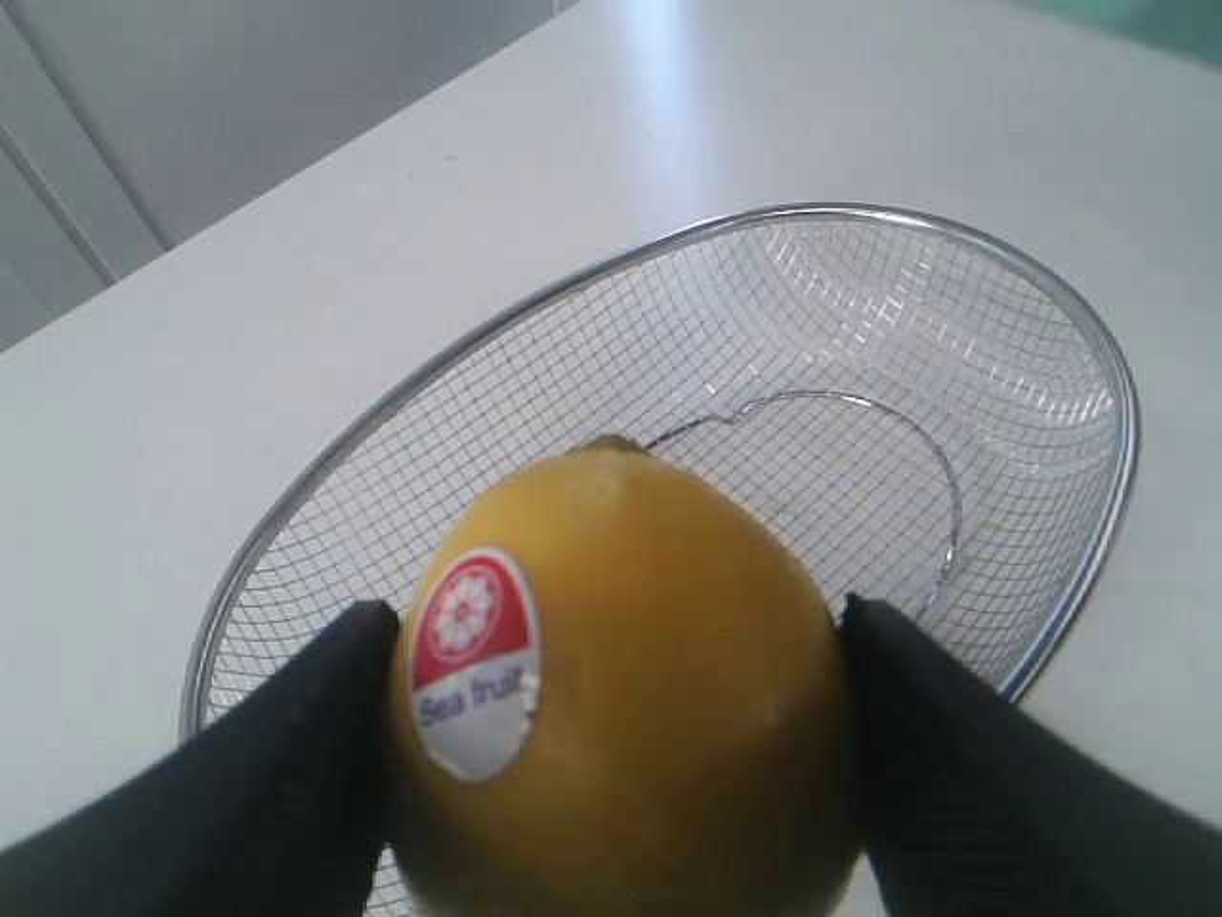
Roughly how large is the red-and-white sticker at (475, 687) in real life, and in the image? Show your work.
Real size ≈ 2.3 cm
Edges: (475, 551), (475, 780)
Size in the image = 780 − 551 = 229 px
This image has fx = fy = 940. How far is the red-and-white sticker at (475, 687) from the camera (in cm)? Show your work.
Depth = focal length × real size / size in the image = 940 × 2.3 / 229 = 9.4 cm
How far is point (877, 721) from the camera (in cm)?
10.1
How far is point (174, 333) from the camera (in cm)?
48.2
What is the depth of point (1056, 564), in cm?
26.8
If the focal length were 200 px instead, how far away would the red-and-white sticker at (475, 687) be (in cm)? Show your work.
Depth = focal length × real size / size in the image = 200 × 2.3 / 229 = 2.0 cm
